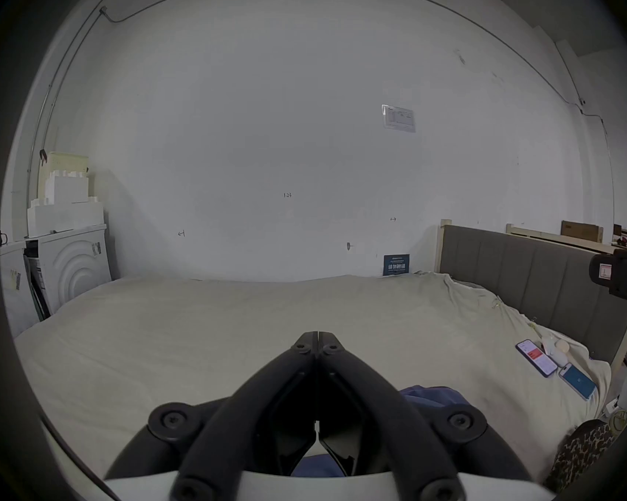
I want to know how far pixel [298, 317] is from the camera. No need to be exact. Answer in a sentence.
Pixel [298, 317] appears at a camera distance of 28 inches.
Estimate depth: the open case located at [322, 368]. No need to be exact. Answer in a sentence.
I'd need a view that shows the open case, and this one doesn't.
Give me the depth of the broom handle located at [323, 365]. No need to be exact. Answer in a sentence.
I don't see any broom handle in this image.
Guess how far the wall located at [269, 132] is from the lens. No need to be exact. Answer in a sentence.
The estimated depth of the wall located at [269, 132] from the camera is 40 inches.
